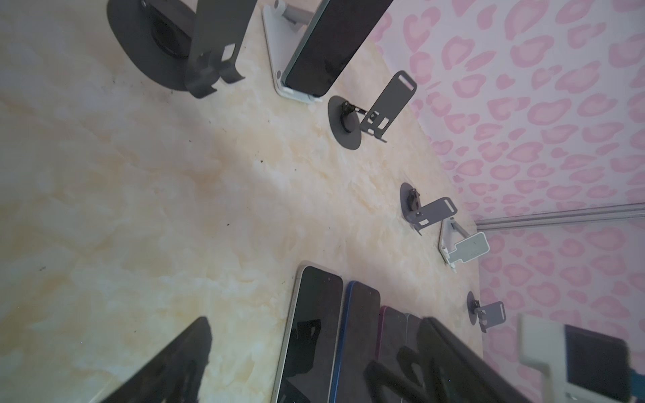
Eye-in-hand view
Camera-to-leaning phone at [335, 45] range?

0.246 meters

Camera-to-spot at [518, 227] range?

0.809 meters

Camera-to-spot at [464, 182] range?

0.767 meters

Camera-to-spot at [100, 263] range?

0.147 meters

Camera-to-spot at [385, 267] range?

0.380 meters

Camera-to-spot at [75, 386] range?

0.131 meters

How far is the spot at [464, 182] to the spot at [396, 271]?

0.546 meters

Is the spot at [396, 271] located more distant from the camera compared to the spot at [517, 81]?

Nope

